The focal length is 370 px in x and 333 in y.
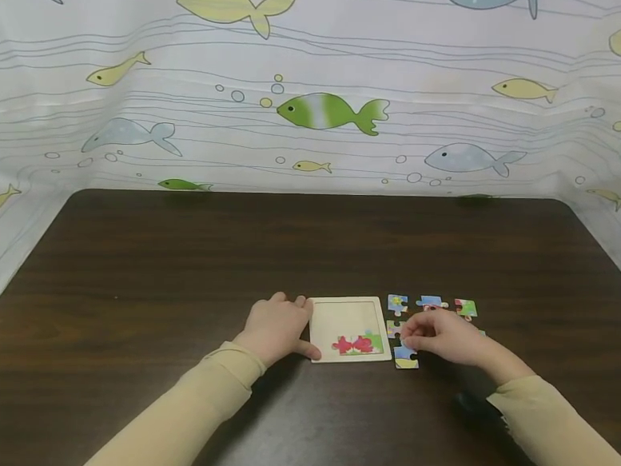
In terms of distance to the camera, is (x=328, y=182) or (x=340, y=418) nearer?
(x=340, y=418)

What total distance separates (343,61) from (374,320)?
16.49 inches

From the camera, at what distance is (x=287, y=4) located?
0.447 metres

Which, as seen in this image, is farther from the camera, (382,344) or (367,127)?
(367,127)

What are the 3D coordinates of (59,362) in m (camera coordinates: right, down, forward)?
(-0.325, 0.185, 0.491)

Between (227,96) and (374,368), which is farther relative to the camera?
(227,96)

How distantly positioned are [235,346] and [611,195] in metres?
0.712

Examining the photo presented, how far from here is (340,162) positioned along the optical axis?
2.191ft

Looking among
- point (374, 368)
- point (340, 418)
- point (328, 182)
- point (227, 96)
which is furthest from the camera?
point (328, 182)

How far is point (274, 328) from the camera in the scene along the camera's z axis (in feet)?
1.442

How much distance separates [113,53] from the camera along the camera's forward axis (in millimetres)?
477

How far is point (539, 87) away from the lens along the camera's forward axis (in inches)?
20.99

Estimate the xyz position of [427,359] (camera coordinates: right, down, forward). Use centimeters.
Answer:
(16.0, 19.1, 51.1)

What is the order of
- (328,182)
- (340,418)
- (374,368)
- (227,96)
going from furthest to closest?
(328,182), (227,96), (374,368), (340,418)

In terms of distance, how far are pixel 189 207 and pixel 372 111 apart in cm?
39.7

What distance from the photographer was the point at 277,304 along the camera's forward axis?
1.591ft

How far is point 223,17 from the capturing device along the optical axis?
0.466 metres

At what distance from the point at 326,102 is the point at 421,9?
183mm

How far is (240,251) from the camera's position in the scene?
623 mm

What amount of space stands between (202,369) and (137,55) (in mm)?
455

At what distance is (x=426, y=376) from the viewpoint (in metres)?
0.488

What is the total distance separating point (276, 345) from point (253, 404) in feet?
0.374

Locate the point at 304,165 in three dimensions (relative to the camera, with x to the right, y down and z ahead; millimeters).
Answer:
(-11, -137, 675)
